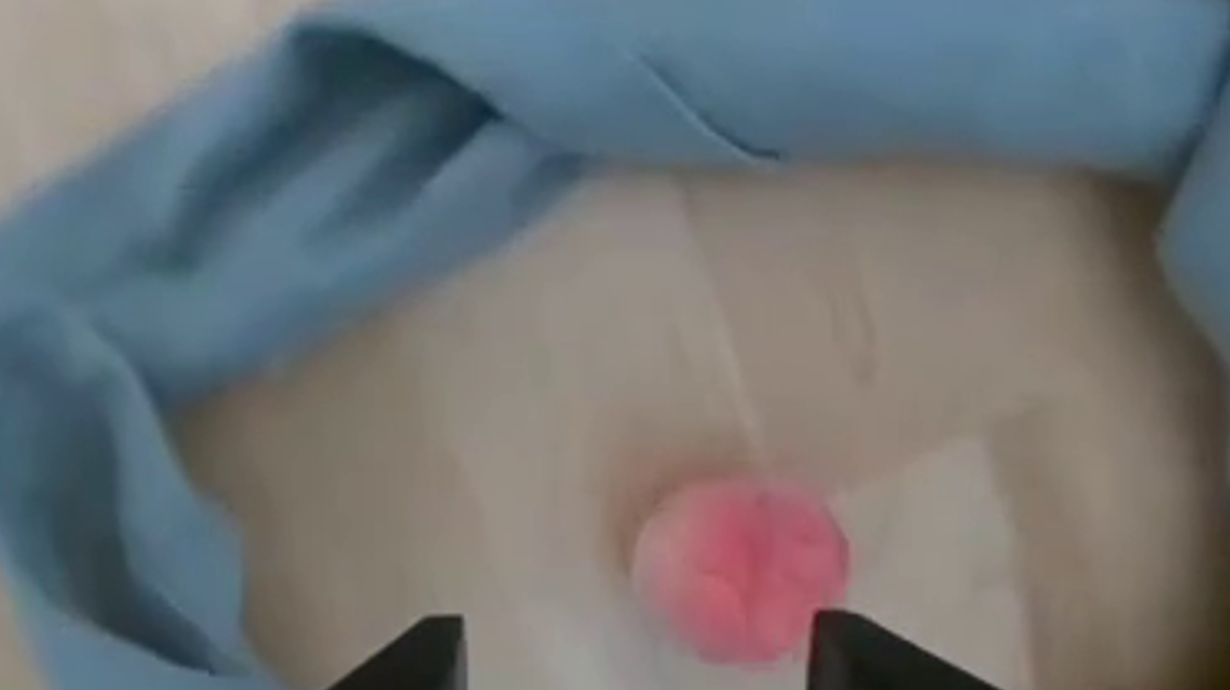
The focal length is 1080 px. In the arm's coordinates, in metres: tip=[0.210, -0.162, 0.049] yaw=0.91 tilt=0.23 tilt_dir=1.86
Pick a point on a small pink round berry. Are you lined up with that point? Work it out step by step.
Small pink round berry: pixel (740, 565)
Where the gripper would land: (543, 526)
Offset right in the picture ≈ 0.028 m
Offset up in the picture ≈ -0.004 m
Picture right, in the arm's axes = (cos(yaw), sin(yaw)) = (cos(0.91), sin(0.91)) = (0.614, 0.790)
Picture up, in the arm's axes = (-sin(yaw), cos(yaw)) = (-0.790, 0.614)
Move = offset right × picture right + offset up × picture up = 0.028 × (0.614, 0.790) + (-0.004) × (-0.790, 0.614) = (0.020, 0.020) m
Goal = tip + move = (0.210, -0.162) + (0.020, 0.020) = (0.230, -0.142) m
Length of the move = √(0.020² + 0.020²) = 0.028 m
Lined up (within 0.02 m)? 0.028 ≥ 0.02, so no
